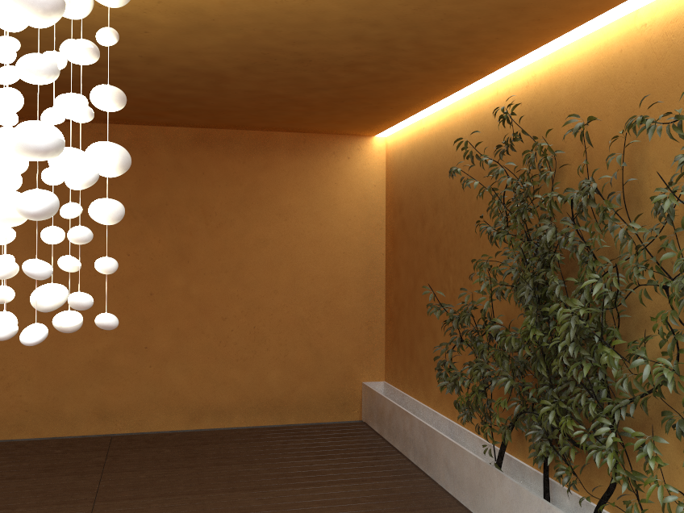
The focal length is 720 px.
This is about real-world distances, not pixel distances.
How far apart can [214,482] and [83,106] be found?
3.89m

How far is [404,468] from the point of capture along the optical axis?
19.2 feet

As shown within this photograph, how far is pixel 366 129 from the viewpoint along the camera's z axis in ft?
23.5

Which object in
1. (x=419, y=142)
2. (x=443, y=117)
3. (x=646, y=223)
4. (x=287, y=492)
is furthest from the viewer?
(x=419, y=142)

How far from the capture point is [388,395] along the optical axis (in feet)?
24.4

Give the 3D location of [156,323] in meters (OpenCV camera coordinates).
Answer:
(-1.82, 0.66, 7.04)

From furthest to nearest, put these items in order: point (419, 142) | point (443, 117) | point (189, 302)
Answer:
point (189, 302) → point (419, 142) → point (443, 117)

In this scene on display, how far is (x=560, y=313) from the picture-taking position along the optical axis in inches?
132

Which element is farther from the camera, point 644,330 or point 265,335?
point 265,335

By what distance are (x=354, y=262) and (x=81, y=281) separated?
107 inches

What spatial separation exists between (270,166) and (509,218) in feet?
10.2

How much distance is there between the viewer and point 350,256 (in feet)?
24.7

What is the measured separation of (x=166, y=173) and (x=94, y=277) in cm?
121

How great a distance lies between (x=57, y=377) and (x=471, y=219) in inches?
164

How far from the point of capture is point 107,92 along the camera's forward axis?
242 cm

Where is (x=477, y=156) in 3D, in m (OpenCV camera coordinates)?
(0.89, -0.66, 4.72)

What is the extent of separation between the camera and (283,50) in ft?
14.3

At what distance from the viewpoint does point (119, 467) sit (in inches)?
230

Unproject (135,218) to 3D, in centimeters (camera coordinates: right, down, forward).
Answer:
(-202, -37, 698)

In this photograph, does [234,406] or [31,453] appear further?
[234,406]

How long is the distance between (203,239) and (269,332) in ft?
3.79

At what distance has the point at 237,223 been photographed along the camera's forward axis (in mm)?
7221

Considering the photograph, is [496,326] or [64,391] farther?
[64,391]
